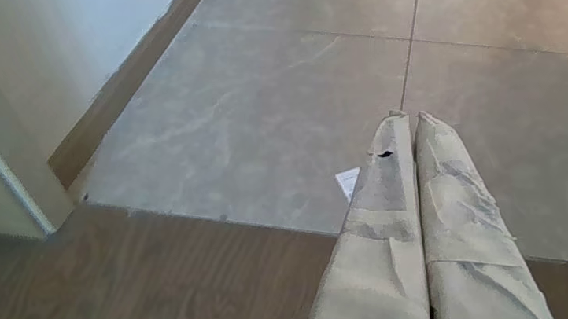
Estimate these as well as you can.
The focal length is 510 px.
Question: i need the depth for the spot at (x=138, y=14)
(in meters)
Answer: About 1.233 m.

Question: Estimate depth: the spot at (x=247, y=243). (in meters)
Answer: About 0.908 m.

Question: What distance is the spot at (x=189, y=252) from the camera at? (in meters)
Answer: About 0.909 m.

Question: I need the actual distance from the spot at (x=105, y=195) to the spot at (x=358, y=31), not the on-screen one. (in meters)
Answer: About 0.737 m.

Question: Which is the more distant of the spot at (x=92, y=128) and the spot at (x=358, y=31)?
Answer: The spot at (x=358, y=31).

